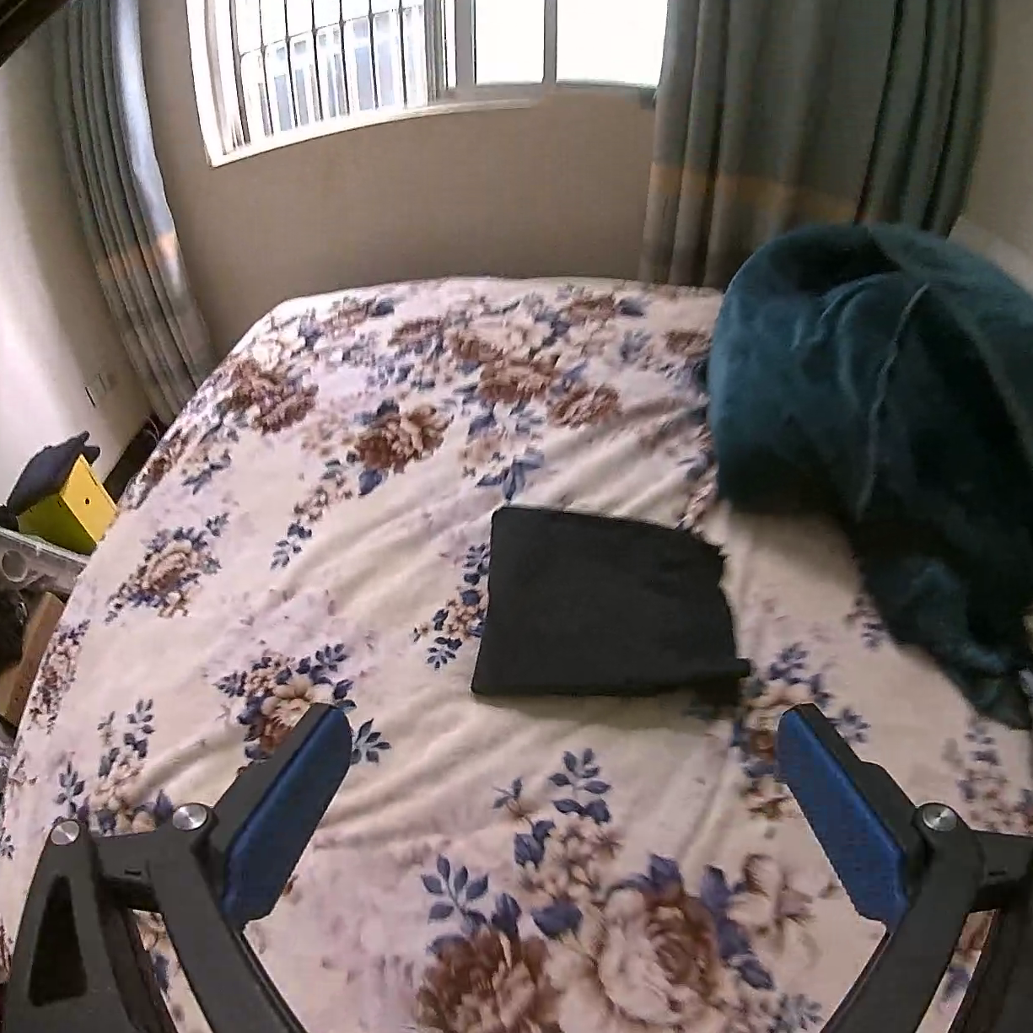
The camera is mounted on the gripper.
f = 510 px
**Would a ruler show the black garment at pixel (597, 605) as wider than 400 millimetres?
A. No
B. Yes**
A.

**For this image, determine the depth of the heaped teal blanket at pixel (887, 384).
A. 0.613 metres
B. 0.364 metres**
A.

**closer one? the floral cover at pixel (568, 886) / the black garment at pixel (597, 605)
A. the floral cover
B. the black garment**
A.

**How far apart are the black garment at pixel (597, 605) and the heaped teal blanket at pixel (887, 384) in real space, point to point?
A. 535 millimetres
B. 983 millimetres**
A.

